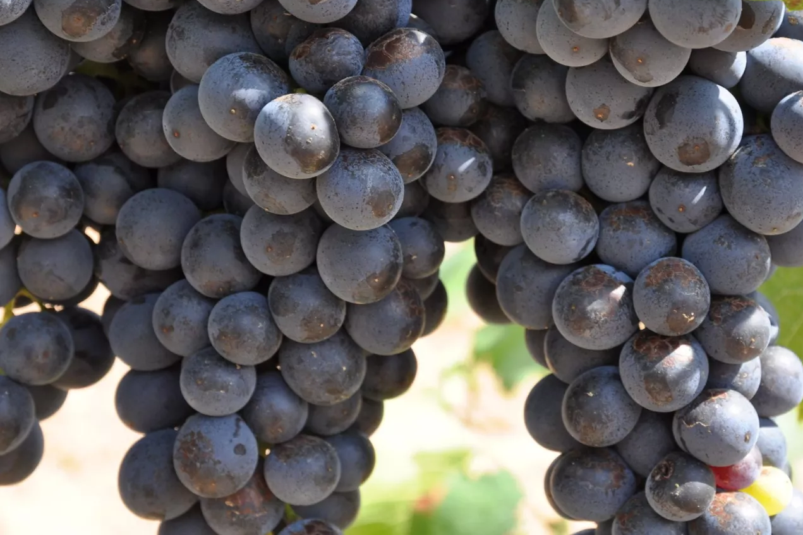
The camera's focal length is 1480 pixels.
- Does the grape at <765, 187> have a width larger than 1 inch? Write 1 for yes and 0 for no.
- 0
